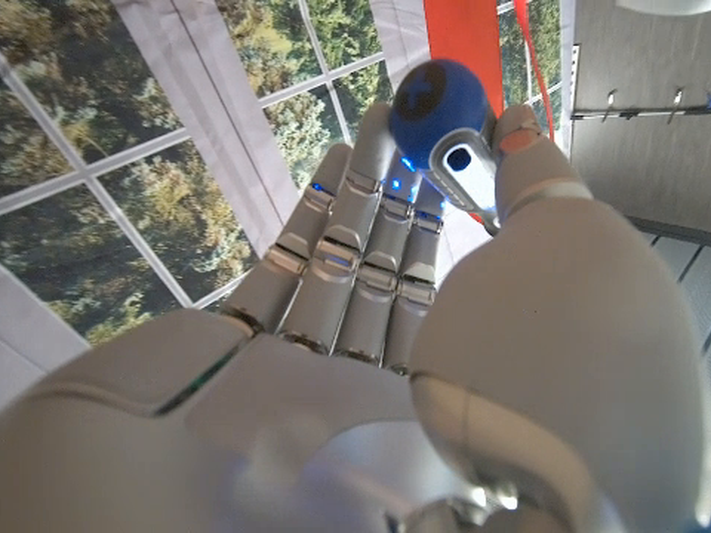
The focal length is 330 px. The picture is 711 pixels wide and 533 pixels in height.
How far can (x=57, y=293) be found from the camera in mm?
453

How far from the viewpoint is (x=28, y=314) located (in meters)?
0.45

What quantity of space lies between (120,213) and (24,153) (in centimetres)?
9.2

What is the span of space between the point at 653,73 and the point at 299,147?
1901mm

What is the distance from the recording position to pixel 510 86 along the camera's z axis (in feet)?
2.45

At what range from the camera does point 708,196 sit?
57.17 inches

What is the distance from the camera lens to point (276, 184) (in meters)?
0.54

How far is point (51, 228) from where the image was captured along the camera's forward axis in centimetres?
43.1

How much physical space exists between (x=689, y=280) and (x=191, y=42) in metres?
2.13

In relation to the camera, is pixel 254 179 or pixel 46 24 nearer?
pixel 46 24

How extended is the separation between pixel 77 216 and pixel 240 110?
22.5cm

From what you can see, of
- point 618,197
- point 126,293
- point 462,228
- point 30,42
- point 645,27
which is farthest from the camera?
point 618,197

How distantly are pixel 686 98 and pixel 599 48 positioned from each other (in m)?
0.48

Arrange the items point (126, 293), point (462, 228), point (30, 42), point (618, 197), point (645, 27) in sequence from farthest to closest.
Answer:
point (618, 197) > point (645, 27) > point (462, 228) > point (126, 293) > point (30, 42)

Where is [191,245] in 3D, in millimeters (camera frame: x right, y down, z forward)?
(-225, -27, 508)

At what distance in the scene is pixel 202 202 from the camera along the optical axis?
19.59 inches

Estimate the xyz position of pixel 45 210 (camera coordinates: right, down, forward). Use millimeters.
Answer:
(-338, -56, 425)

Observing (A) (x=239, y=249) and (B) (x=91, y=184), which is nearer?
(B) (x=91, y=184)

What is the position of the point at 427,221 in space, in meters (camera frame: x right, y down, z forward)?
(0.030, -0.017, 0.130)

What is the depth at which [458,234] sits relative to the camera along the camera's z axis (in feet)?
2.54

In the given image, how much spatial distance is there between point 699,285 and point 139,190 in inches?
85.19

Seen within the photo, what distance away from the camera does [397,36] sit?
0.58 m

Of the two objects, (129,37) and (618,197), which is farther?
(618,197)
